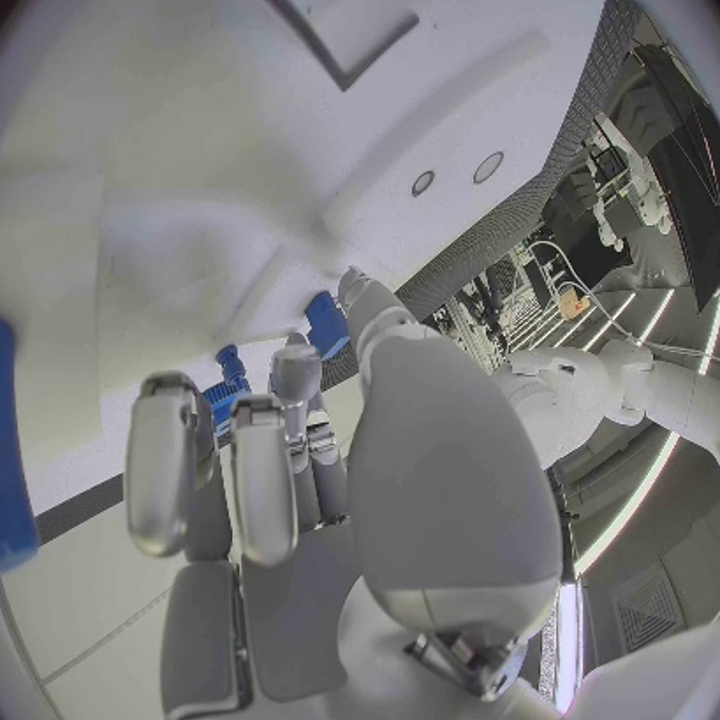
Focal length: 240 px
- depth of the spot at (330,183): 7.7 centimeters
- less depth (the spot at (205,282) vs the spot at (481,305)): the spot at (205,282)
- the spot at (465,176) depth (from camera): 11.1 centimeters
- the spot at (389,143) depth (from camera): 7.3 centimeters
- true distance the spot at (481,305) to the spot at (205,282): 79.7 centimeters
